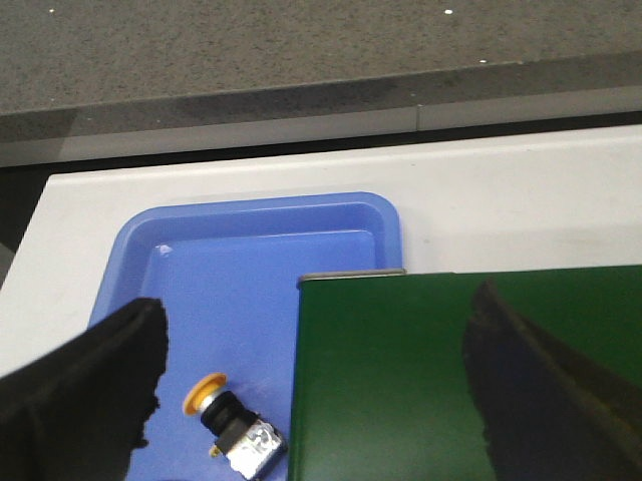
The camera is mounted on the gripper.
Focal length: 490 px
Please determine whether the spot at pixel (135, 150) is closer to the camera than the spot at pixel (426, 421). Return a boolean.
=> false
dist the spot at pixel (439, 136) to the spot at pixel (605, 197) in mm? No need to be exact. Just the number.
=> 160
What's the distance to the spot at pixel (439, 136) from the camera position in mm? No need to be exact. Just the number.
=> 506
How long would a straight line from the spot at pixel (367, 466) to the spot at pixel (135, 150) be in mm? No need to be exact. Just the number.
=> 406
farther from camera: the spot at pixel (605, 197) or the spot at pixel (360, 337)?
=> spot at pixel (605, 197)
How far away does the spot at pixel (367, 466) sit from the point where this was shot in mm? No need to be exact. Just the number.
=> 285
